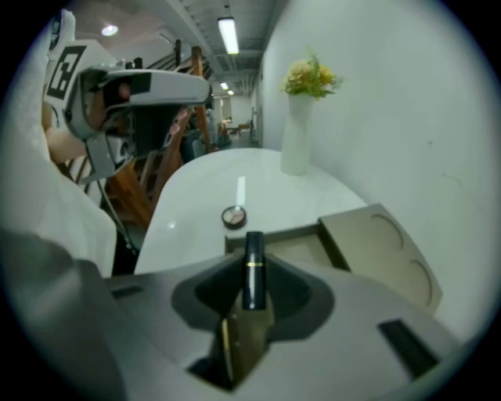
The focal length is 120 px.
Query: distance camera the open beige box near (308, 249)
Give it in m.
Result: 0.174 m
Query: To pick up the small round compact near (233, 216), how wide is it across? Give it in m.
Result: 0.046 m
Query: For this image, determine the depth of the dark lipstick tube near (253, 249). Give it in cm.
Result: 11.3 cm
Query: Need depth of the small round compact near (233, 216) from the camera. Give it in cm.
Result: 21.9 cm
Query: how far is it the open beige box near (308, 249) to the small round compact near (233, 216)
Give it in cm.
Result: 14.5 cm
